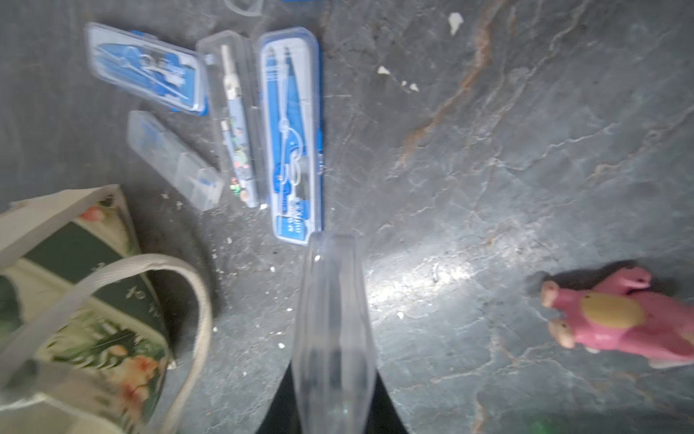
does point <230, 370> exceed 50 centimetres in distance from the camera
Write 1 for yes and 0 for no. 0
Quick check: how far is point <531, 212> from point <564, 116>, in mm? About 55 millimetres, straight-line.
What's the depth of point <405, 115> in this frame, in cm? It's about 17.2 centimetres away.
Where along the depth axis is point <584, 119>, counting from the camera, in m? It's 0.138 metres away.
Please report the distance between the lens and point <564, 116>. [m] Point <564, 116> sits about 0.141 metres away.
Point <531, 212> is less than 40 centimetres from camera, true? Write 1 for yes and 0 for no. 1
